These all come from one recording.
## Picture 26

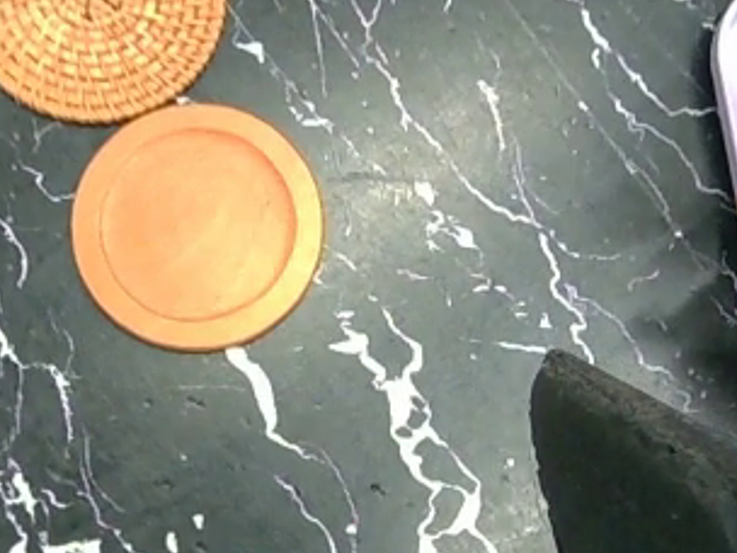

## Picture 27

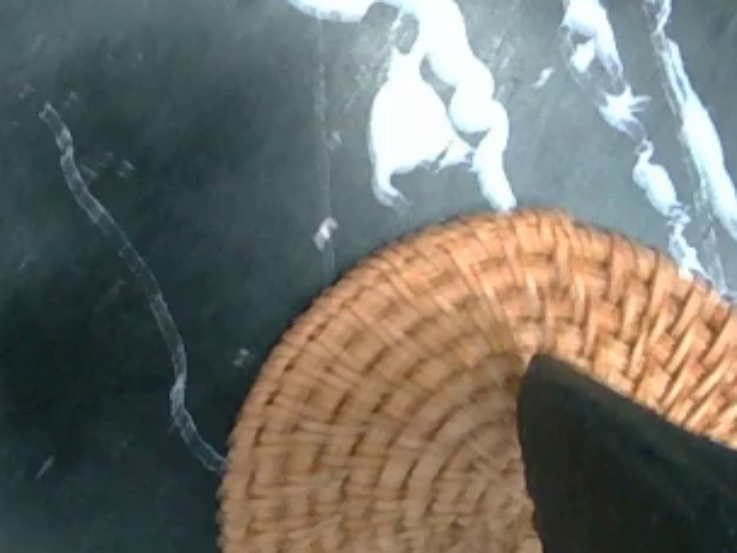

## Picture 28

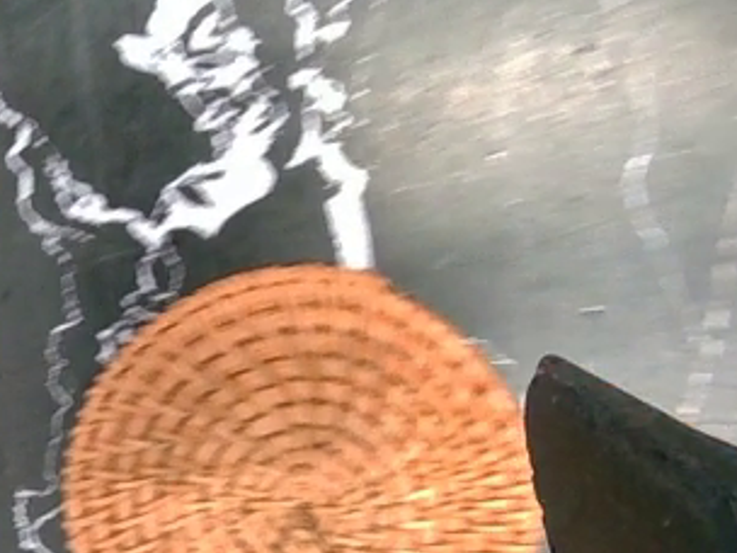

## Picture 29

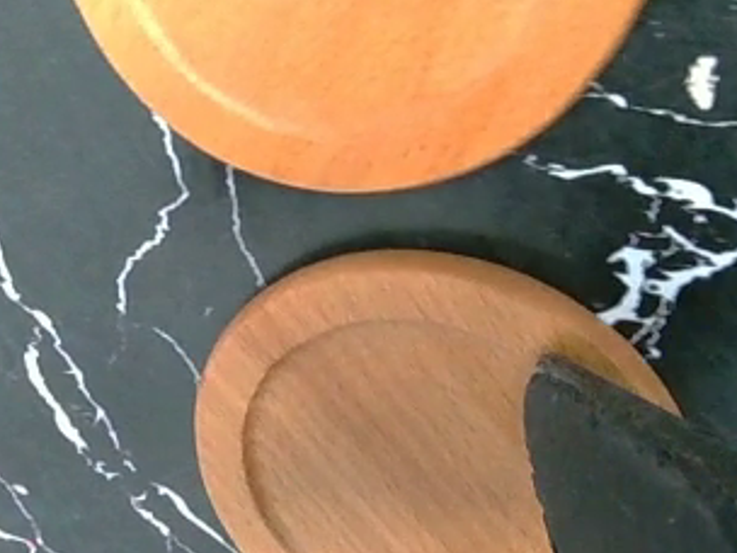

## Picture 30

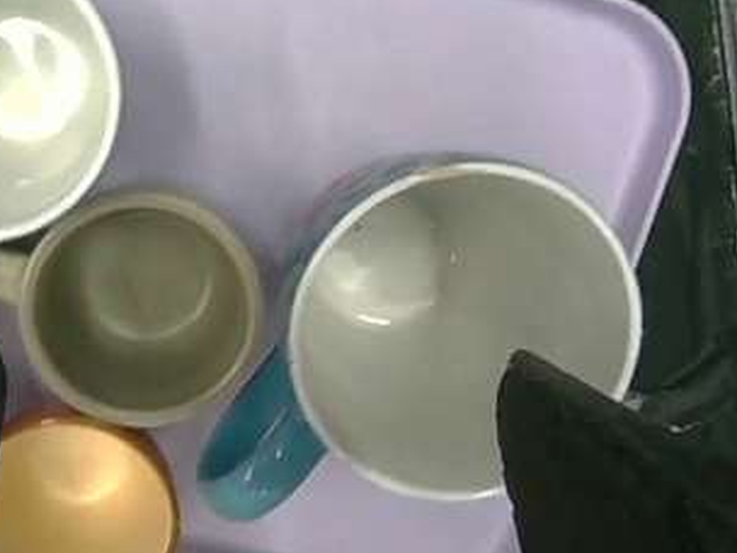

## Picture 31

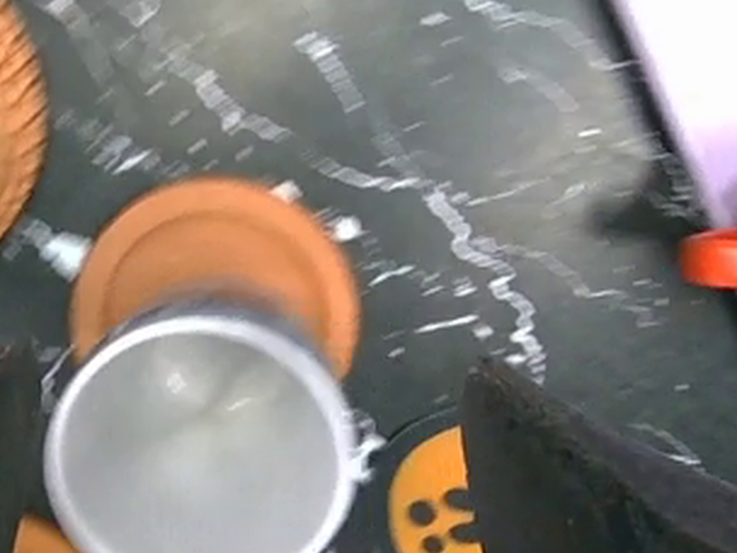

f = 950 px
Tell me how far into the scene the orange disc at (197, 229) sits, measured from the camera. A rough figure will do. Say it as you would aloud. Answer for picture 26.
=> three hundred thirty-seven millimetres
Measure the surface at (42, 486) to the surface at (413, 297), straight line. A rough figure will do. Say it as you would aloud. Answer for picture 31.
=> one hundred thirty-seven millimetres
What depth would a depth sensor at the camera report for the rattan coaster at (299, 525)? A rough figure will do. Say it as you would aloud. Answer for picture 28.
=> one hundred ninety-six millimetres
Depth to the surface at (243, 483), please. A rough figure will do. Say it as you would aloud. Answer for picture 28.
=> one hundred ninety-four millimetres
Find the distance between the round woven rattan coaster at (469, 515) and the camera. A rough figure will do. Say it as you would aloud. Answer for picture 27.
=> one hundred sixty millimetres
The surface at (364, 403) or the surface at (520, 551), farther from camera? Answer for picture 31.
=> the surface at (364, 403)
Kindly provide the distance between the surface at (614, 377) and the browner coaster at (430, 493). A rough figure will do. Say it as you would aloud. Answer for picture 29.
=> forty-one millimetres
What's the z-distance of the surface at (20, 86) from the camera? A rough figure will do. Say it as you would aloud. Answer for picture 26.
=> three hundred thirty-three millimetres
